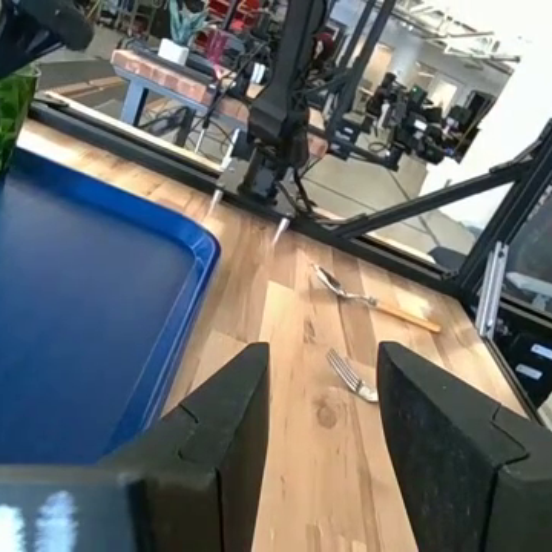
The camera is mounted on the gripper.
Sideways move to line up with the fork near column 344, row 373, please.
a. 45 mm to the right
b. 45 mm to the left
a
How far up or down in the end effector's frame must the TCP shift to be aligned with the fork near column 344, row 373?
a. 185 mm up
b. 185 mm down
b
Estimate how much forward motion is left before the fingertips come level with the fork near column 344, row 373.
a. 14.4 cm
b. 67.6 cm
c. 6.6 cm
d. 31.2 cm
d
